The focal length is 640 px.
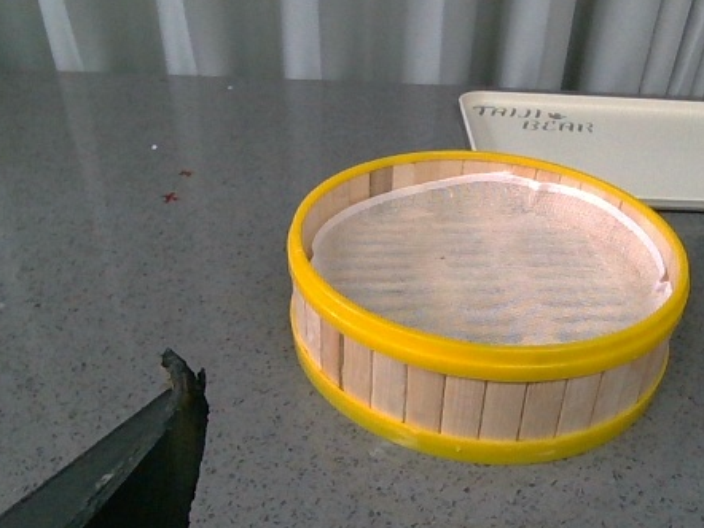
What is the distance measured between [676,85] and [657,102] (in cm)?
4.4

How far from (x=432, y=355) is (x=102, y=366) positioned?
7.39 inches

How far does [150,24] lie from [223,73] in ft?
0.328

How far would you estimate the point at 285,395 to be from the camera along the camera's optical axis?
32.9cm

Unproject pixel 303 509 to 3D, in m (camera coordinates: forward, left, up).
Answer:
(0.270, 0.020, -0.104)

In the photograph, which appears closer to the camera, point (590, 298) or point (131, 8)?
point (590, 298)

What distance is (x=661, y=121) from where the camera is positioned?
0.710 metres

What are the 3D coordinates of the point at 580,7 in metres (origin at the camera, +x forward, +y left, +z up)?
(0.744, -0.275, 0.310)

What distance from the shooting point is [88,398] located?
32.9 cm

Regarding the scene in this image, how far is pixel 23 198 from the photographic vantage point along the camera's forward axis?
0.523 m

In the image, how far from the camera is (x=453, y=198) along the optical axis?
43.9cm

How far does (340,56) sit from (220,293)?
0.470 meters

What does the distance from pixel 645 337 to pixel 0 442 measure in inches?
11.71

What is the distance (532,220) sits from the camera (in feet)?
1.387

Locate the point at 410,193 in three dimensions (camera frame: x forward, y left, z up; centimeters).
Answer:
(43.7, -4.1, 4.9)

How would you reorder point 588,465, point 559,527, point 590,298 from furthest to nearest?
point 590,298 → point 588,465 → point 559,527

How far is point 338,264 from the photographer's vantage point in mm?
372

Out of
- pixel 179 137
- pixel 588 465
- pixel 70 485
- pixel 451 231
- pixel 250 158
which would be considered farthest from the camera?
pixel 179 137

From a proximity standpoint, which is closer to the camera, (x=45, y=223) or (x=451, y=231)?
(x=451, y=231)

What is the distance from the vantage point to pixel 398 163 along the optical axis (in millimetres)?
430

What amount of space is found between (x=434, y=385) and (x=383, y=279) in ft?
0.345

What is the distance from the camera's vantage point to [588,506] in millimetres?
267
